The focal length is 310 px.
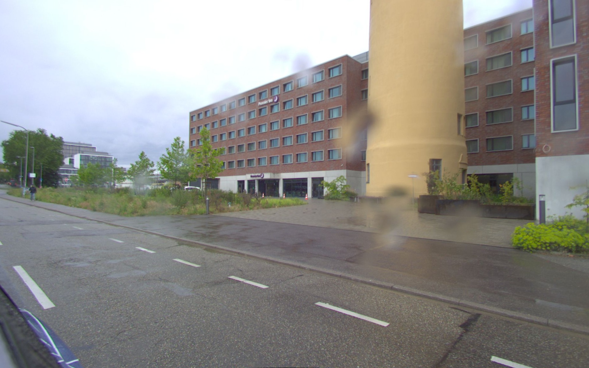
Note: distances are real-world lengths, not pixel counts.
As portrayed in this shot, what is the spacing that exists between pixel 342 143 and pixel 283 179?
13.2m

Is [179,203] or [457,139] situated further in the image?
[457,139]

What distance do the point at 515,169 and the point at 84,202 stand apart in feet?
133

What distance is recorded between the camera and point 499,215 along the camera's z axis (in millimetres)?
13746

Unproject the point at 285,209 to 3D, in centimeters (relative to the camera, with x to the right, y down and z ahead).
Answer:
(-26, 156, 1873)

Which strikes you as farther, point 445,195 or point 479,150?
point 479,150

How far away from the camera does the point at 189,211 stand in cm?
1744

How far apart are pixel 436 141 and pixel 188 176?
73.6 feet

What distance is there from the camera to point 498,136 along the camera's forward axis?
34.2 metres

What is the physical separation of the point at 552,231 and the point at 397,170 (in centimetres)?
1900

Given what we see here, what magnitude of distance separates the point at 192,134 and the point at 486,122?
201ft

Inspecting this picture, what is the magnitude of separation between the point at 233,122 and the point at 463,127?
45.1 m

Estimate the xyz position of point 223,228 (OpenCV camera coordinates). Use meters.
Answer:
(-2.42, 1.58, 11.07)

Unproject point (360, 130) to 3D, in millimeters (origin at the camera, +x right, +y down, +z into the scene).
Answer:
(10676, -7642, 46050)

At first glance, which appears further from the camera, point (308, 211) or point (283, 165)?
point (283, 165)

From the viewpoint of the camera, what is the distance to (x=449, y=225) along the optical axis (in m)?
11.1

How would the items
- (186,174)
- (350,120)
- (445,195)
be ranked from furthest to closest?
(350,120) > (186,174) > (445,195)

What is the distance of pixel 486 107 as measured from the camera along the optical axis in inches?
1372

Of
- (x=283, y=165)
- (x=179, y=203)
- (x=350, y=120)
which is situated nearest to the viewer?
(x=179, y=203)

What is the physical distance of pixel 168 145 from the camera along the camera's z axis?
29.5m

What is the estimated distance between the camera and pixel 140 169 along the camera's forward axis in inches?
1420

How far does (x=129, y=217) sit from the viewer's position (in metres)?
14.3

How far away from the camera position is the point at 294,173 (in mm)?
50363
